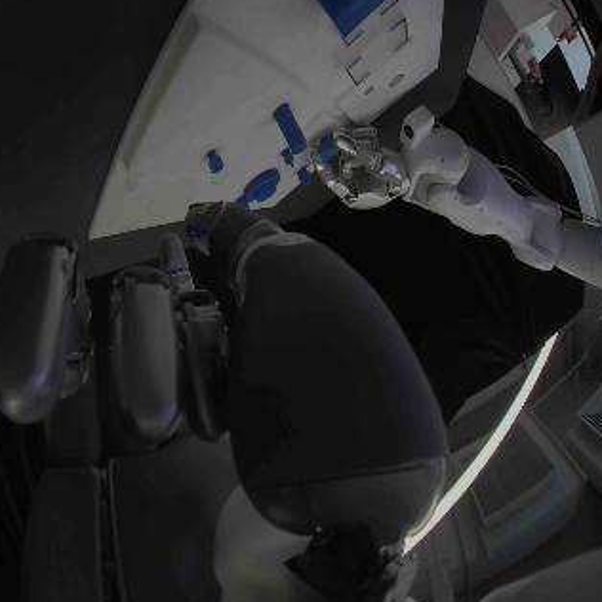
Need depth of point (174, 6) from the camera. 9.1 centimetres.
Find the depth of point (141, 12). 8.1 centimetres.
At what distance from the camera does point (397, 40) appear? 18.6 centimetres.
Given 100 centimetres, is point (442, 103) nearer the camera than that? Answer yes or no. Yes.
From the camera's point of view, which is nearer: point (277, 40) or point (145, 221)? Point (277, 40).
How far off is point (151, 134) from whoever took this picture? 14.2 centimetres.
